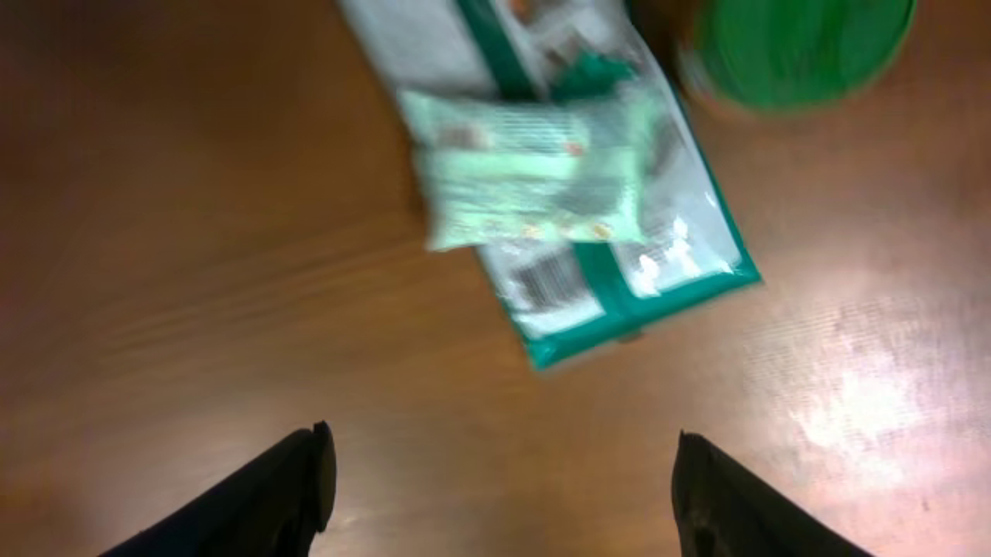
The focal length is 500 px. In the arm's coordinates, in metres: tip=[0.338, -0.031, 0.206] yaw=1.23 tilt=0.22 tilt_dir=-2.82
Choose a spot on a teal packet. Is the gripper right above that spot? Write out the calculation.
Teal packet: at (582, 293)
Spot straight below the gripper: (541, 248)
Offset right in the picture: about 0.024 m
Offset up in the picture: about -0.025 m
Picture right, in the arm's axes = (cos(yaw), sin(yaw)) = (cos(1.23), sin(1.23)) = (0.334, 0.942)
Picture up, in the arm's axes = (-sin(yaw), cos(yaw)) = (-0.942, 0.334)
Move = offset right * picture right + offset up * picture up = 0.024 * (0.334, 0.942) + (-0.025) * (-0.942, 0.334) = (0.032, 0.014) m
Goal = tip + move = (0.338, -0.031) + (0.032, 0.014) = (0.370, -0.017) m
Distance to move = sqrt(0.032^2 + 0.014^2) = 0.035 m
Lined up (within 0.02 m)? 0.035 >= 0.02, so no
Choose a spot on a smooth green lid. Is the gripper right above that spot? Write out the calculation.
Smooth green lid: at (790, 51)
Spot straight below the gripper: (541, 248)
Offset right in the picture: about 0.093 m
Offset up in the picture: about 0.093 m
Picture right, in the arm's axes = (cos(yaw), sin(yaw)) = (cos(1.23), sin(1.23)) = (0.334, 0.942)
Picture up, in the arm's axes = (-sin(yaw), cos(yaw)) = (-0.942, 0.334)
Move = offset right * picture right + offset up * picture up = 0.093 * (0.334, 0.942) + 0.093 * (-0.942, 0.334) = (-0.057, 0.119) m
Goal = tip + move = (0.338, -0.031) + (-0.057, 0.119) = (0.281, 0.088) m
Distance to move = sqrt((-0.057)^2 + 0.119^2) = 0.132 m
Lined up (within 0.02 m)? 0.132 >= 0.02, so no
